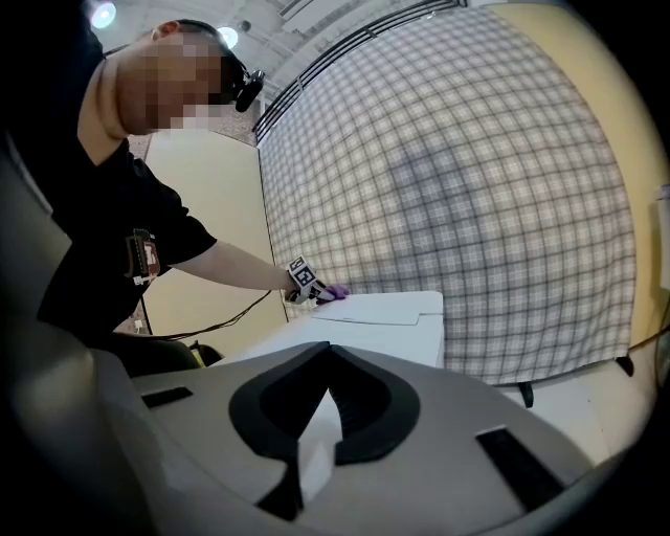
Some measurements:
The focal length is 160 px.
depth of the toilet at <382, 311>: 39.1 centimetres
distance from camera to pixel <193, 214>: 72.0 centimetres
pixel <211, 315> depth estimate: 74.1 centimetres
pixel <405, 224> depth (from camera): 53.7 centimetres
camera-nearest of pixel <315, 128> and pixel <428, 303>: pixel <428, 303>
straight-line distance the toilet at <382, 311> to pixel <405, 224>: 33.3 centimetres
measured depth of pixel <462, 268>: 44.3 centimetres
